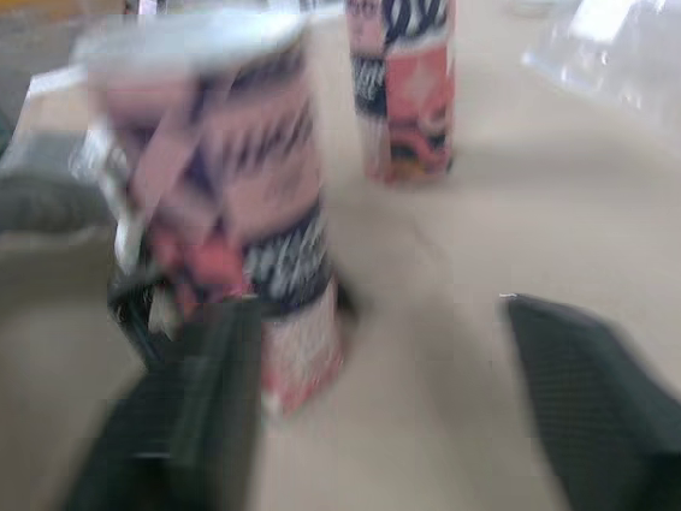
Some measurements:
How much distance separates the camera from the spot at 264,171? About 13.8 cm.
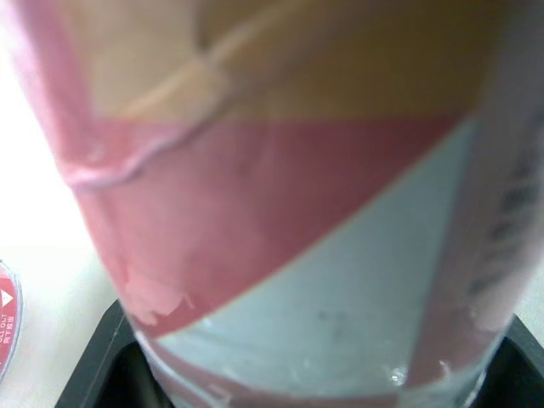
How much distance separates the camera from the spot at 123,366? About 6.5 cm.
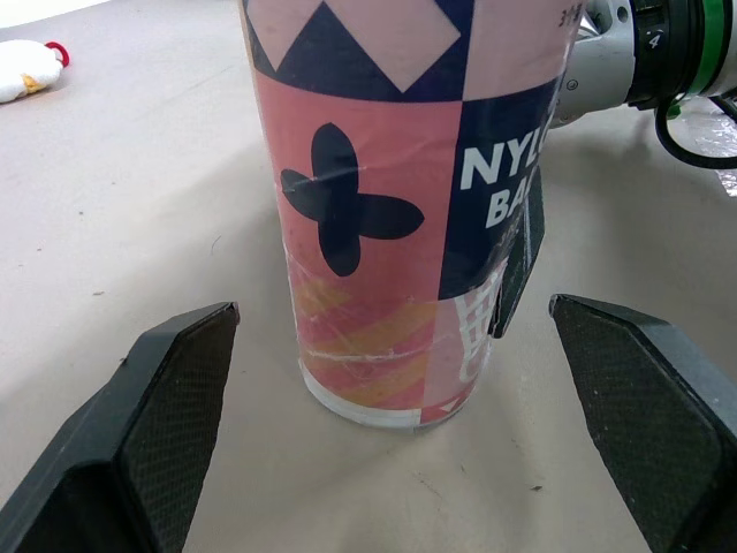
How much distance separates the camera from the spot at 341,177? About 7.8 cm.
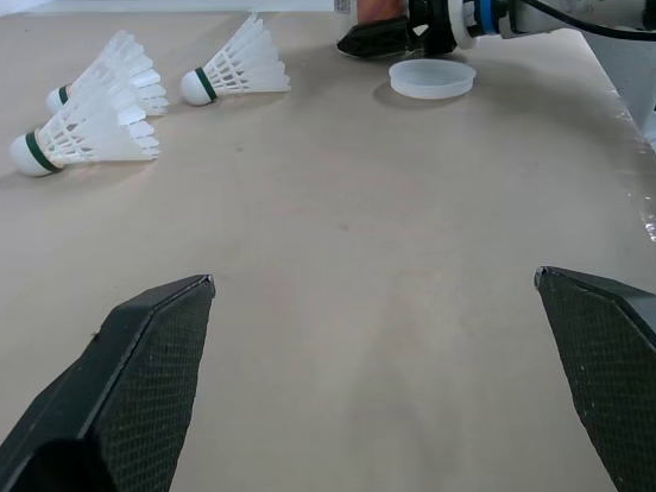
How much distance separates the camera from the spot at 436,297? About 18.3 cm.
